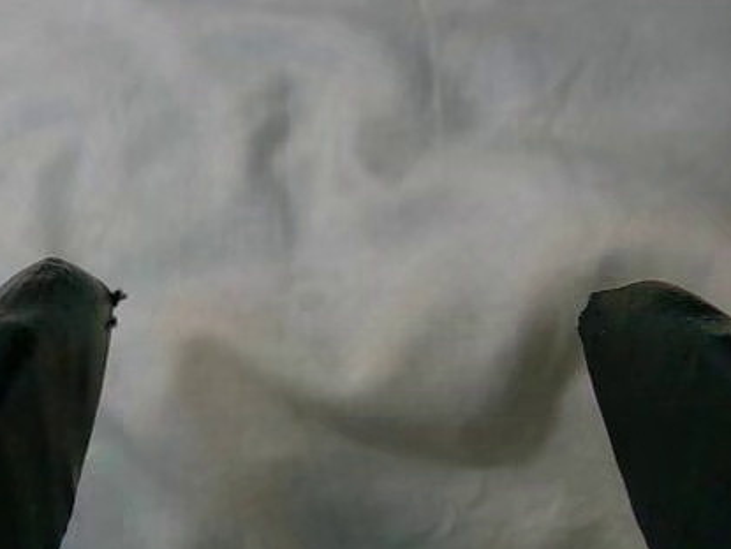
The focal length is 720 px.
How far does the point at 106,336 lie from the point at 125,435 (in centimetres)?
4.0

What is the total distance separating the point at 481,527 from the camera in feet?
0.406

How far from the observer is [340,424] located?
0.125m

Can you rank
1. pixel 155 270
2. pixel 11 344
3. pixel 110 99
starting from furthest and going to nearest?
pixel 110 99, pixel 155 270, pixel 11 344

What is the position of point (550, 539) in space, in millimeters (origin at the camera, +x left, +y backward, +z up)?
(-30, -121, -43)

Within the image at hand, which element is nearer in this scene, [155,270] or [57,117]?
[155,270]

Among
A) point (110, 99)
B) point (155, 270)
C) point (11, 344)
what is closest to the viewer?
point (11, 344)

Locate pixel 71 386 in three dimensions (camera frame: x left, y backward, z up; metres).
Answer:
(0.036, -0.084, -0.014)

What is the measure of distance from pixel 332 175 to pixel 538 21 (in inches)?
2.49

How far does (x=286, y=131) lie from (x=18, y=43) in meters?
0.105

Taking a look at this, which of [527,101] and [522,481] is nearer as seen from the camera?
[522,481]

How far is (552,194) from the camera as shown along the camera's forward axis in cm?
12.7

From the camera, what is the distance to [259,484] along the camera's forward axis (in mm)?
130

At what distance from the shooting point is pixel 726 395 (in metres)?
0.074

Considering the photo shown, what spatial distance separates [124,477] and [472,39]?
11.8 cm

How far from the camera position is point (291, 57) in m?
0.166

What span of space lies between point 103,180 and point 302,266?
5.6 centimetres

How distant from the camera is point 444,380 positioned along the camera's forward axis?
0.119 m

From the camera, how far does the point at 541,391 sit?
11.6 centimetres

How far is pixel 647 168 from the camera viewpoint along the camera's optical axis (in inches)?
5.08

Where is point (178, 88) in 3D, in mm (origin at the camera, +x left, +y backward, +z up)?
(44, -167, 44)

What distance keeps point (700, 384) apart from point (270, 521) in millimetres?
82

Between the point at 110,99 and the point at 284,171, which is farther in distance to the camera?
the point at 110,99
